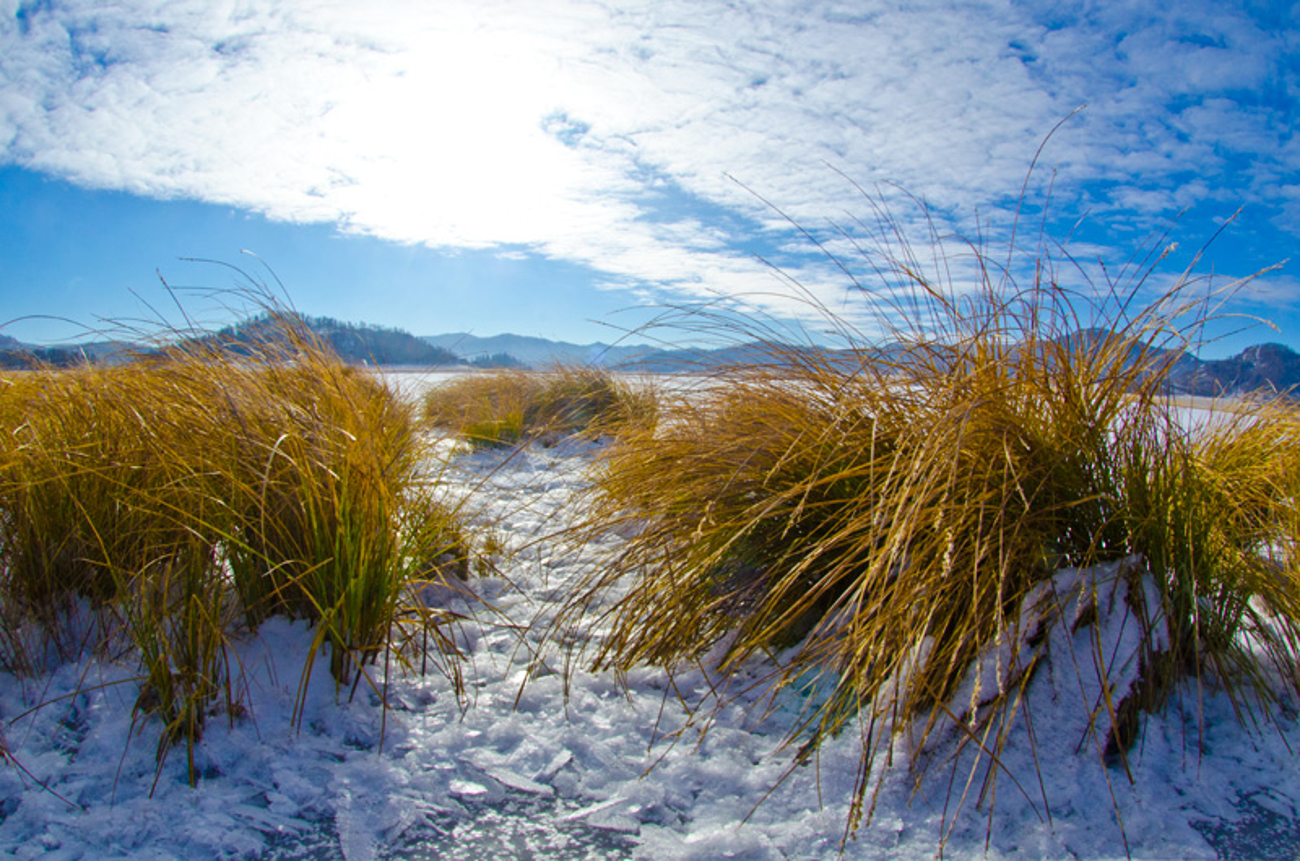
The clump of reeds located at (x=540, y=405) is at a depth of 5.20 m.
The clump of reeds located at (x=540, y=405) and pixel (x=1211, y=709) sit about 4.07 m from each other.
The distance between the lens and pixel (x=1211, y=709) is 1.75 m.
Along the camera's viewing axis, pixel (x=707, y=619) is 1.99 m out.
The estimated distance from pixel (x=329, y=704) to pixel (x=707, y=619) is 0.93 m.
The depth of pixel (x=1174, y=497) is 1.76 m.
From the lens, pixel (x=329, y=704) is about 1.79 m away.
